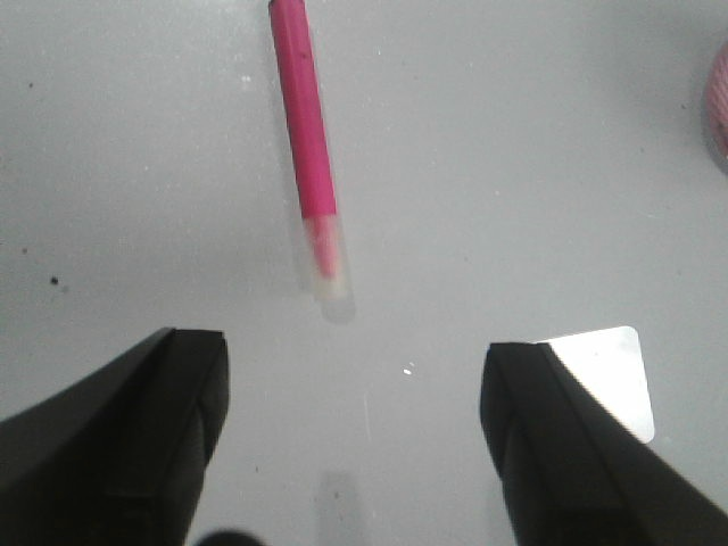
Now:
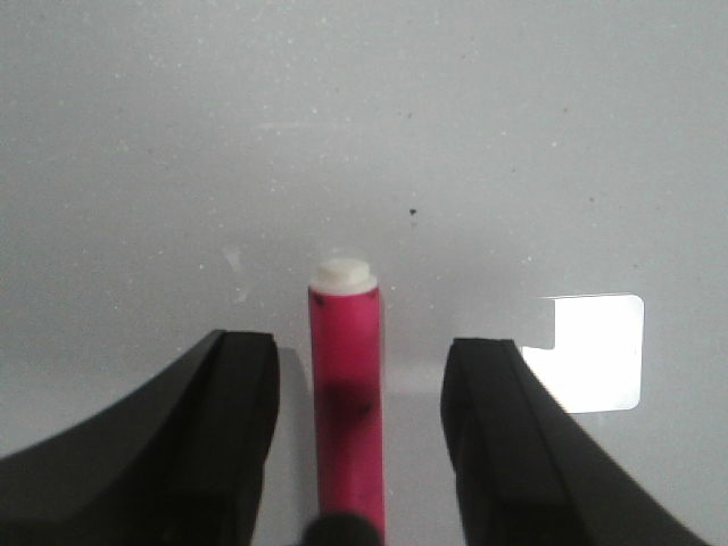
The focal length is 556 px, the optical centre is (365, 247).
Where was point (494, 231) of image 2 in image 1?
out of view
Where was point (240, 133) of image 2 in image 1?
out of view
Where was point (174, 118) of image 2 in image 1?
out of view
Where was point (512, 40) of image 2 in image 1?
out of view
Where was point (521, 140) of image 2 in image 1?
out of view
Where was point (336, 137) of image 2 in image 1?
out of view
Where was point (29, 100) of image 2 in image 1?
out of view
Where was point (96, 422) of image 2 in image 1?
on the gripper
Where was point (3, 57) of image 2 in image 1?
out of view
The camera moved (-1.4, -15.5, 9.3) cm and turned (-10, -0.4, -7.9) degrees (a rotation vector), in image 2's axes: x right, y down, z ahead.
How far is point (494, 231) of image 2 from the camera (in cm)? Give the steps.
In image 1: out of view, so can't triangulate
Depth ≈ 13.2 cm
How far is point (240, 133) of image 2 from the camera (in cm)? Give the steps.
In image 1: out of view, so can't triangulate
Depth ≈ 12.7 cm
